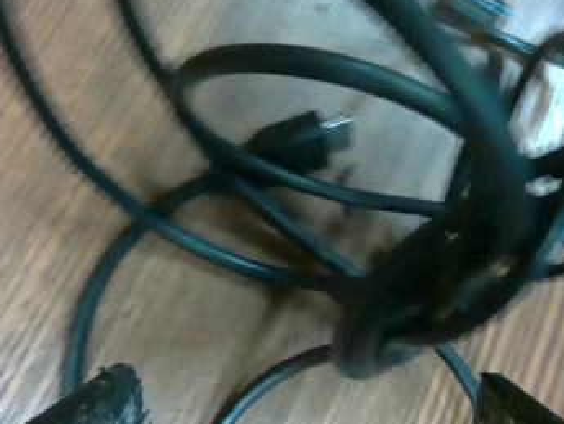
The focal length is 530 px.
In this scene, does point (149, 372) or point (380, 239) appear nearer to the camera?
point (149, 372)

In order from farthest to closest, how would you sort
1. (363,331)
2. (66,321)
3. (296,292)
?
(296,292)
(66,321)
(363,331)

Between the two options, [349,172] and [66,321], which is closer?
[66,321]

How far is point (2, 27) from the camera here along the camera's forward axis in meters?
0.164

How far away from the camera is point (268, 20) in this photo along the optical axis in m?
0.190

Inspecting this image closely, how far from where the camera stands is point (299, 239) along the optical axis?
179mm

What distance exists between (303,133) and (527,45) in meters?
0.120

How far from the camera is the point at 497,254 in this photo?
0.096 metres

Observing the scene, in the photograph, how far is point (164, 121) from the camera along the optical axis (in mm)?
177

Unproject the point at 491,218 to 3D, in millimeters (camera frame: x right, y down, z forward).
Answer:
(36, 1, 90)

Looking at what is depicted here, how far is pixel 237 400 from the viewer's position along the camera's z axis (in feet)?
0.569

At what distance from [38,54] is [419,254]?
0.434 feet

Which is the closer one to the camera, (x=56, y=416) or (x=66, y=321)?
(x=56, y=416)

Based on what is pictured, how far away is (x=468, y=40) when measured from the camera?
21.2 centimetres

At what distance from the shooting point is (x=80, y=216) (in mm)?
167

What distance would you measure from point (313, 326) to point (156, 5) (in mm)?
121

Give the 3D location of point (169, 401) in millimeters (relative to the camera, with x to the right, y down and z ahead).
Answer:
(-35, 60, 170)

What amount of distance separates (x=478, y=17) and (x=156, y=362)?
0.590 feet

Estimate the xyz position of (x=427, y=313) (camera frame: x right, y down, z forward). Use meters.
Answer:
(0.033, 0.023, 0.117)

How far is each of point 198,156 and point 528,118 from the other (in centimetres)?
14.0

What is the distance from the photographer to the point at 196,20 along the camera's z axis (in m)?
0.182

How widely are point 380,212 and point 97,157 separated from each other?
0.325ft

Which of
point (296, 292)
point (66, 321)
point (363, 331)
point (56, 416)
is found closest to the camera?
point (56, 416)
